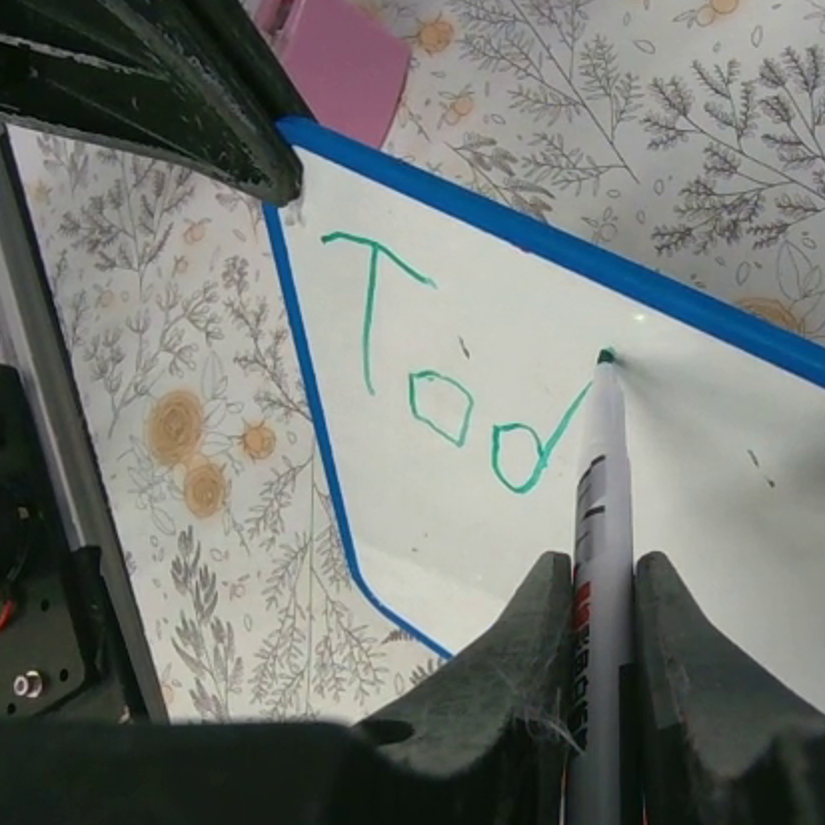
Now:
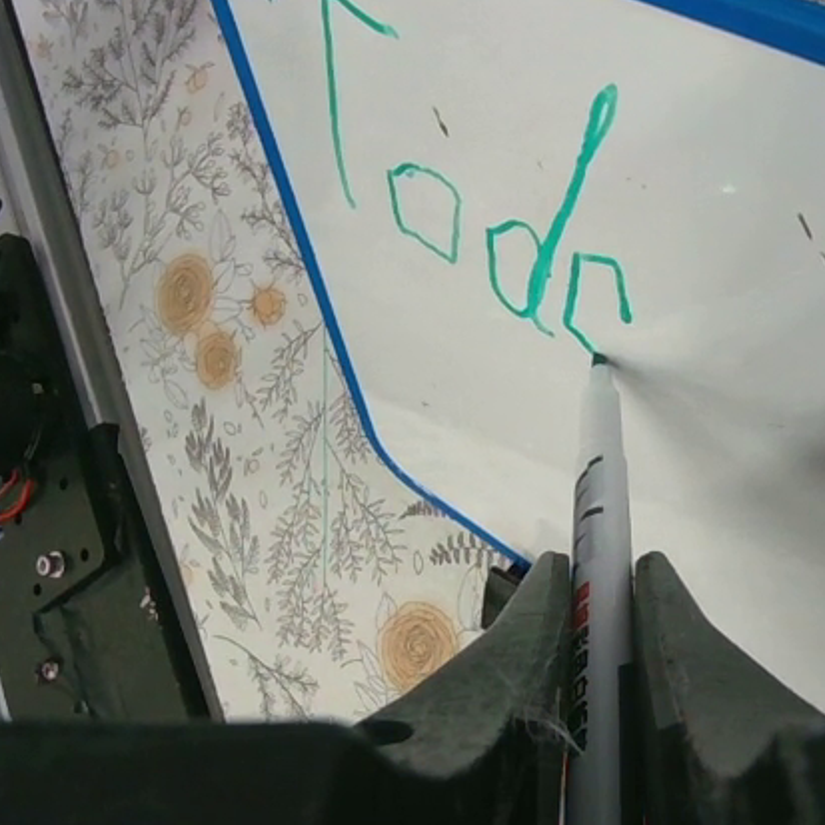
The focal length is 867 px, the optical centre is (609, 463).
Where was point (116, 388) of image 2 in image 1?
[100, 513]
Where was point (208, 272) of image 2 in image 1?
[200, 408]
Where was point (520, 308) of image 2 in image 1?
[516, 486]
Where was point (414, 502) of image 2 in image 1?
[395, 629]
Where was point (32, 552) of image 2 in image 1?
[9, 671]
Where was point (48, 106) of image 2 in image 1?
[44, 246]
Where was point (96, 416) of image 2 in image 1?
[80, 539]
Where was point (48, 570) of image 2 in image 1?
[26, 690]
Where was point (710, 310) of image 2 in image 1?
[685, 516]
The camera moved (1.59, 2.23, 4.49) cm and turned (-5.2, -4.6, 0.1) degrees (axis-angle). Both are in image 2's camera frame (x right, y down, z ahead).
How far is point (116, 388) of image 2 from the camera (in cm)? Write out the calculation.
In image 1: (100, 513)
Lens distortion: small
Without the rotation = (100, 513) rotated by (5.2, 4.6, -0.1) degrees = (190, 435)
Disparity in x = 190 - 116 = 74 px
Pixels from centre = 190 - 609 = -419 px
Depth = (focal length * move right - pixels from centre * move ahead) / disparity = (867 * 1.59 - (-419) * 4.49) / 74 = (1378.53 - (-1881.31)) / 74 = 3259.84 / 74 = 44.1 cm
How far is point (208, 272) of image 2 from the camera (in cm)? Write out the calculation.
In image 1: (200, 408)
Lens distortion: small
Without the rotation = (200, 408) rotated by (5.2, 4.6, -0.1) degrees = (279, 332)
Disparity in x = 279 - 208 = 71 px
Pixels from centre = 279 - 609 = -330 px
Depth = (focal length * move right - pixels from centre * move ahead) / disparity = (867 * 1.59 - (-330) * 4.49) / 71 = (1378.53 - (-1481.7)) / 71 = 2860.23 / 71 = 40.3 cm
